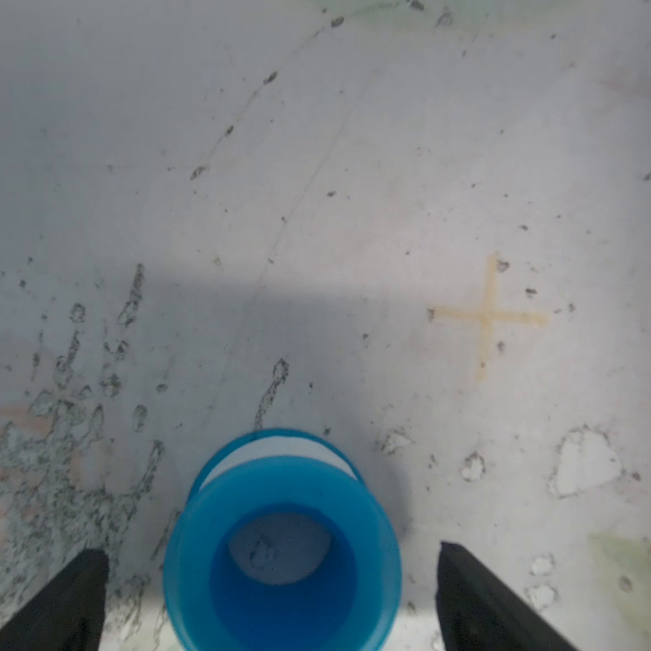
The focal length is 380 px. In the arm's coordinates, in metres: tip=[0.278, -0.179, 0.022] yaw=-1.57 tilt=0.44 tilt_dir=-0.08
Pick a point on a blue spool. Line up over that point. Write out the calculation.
Blue spool: at (282, 485)
Spot straight below the gripper: (268, 530)
Gap right in the image ≈ 0.003 m
Gap up in the image ≈ 0.020 m
Image right, in the arm's axes = (cos(yaw), sin(yaw)) = (cos(-1.57), sin(-1.57)) = (0.001, -1.000)
Image up, in the arm's axes = (-sin(yaw), cos(yaw)) = (1.000, 0.001)
Move = gap right × image right + gap up × image up = 0.003 × (0.001, -1.000) + 0.020 × (1.000, 0.001) = (0.020, -0.003) m
Goal = tip + move = (0.278, -0.179) + (0.020, -0.003) = (0.298, -0.182) m
Length of the move = √(0.020² + (-0.003)²) = 0.02022 m
Already lined up (within 0.02 m)? 0.02022 ≥ 0.02, so no
